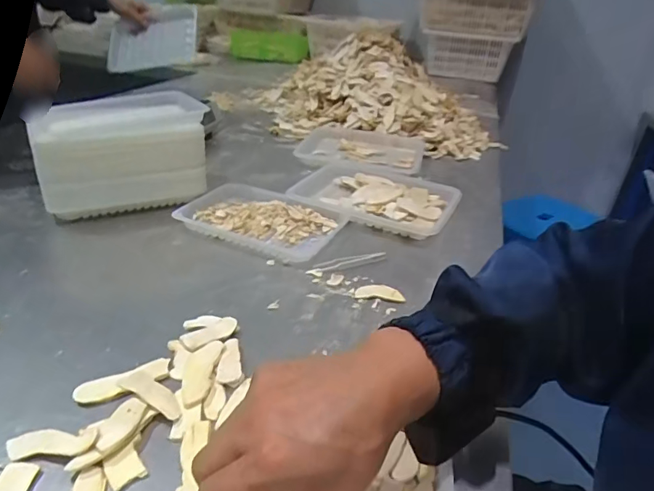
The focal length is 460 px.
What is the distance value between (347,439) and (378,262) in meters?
0.393

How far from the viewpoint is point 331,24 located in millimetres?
1782

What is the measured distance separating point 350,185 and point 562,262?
55.5 cm

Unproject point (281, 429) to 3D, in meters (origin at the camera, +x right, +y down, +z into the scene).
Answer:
(-0.025, 0.101, 0.255)

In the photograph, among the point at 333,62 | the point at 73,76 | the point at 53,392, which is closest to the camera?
the point at 53,392

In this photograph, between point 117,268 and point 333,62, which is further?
point 333,62

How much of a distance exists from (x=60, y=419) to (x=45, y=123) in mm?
481

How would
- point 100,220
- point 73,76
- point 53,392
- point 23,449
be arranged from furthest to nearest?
point 73,76 > point 100,220 > point 53,392 > point 23,449

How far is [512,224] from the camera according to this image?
147.9 cm

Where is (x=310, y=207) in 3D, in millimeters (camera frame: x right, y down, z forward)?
(-27, -61, 752)

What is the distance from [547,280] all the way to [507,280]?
2.7 centimetres

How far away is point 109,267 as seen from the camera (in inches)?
23.49

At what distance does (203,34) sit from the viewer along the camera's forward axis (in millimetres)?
2063

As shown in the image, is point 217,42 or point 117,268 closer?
point 117,268

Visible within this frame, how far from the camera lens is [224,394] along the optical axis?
423 mm

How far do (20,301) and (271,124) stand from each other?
80.1 cm

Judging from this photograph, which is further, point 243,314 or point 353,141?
point 353,141

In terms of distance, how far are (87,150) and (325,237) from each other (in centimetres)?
35.8

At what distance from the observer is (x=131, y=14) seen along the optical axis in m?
1.114

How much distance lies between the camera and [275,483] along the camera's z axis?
246 mm

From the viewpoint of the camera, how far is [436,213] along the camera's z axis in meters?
0.773

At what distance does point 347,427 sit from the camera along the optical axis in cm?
26.4

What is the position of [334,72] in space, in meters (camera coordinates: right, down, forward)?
(0.020, -0.461, 1.238)
